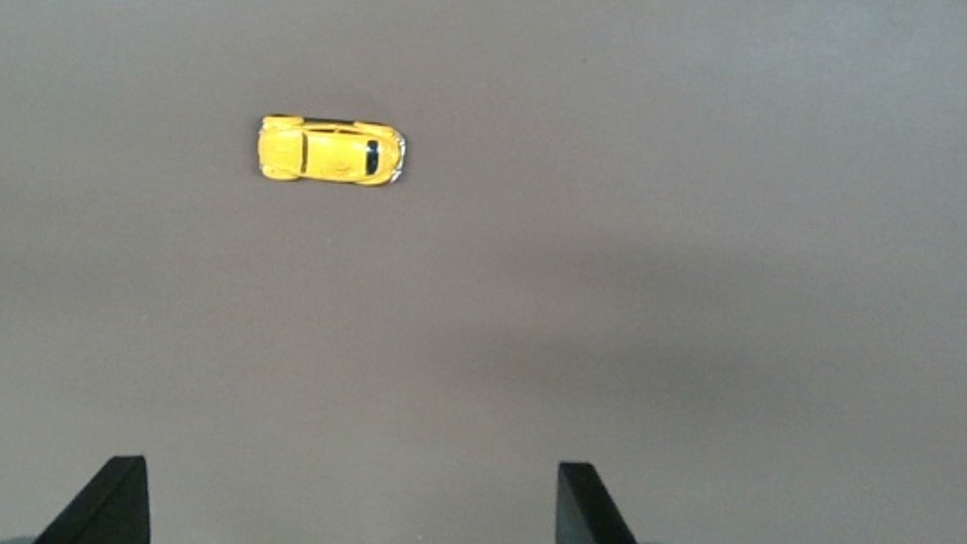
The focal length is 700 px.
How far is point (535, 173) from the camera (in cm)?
54.5
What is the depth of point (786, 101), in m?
0.531
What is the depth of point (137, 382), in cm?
58.7
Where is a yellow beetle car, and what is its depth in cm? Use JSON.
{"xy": [350, 152], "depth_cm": 50.3}
